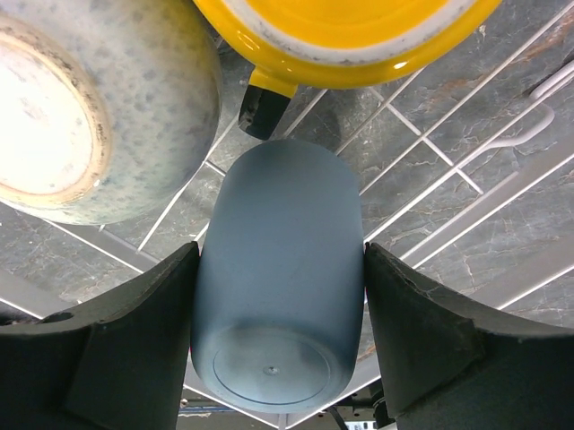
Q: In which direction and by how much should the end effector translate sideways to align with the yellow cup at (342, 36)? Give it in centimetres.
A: 1.4 right
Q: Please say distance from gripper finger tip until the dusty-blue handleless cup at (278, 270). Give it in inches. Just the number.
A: 1.5
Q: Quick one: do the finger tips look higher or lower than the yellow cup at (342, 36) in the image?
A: Lower
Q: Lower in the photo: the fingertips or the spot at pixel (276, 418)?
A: The spot at pixel (276, 418)
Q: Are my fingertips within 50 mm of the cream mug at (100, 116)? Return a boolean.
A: False
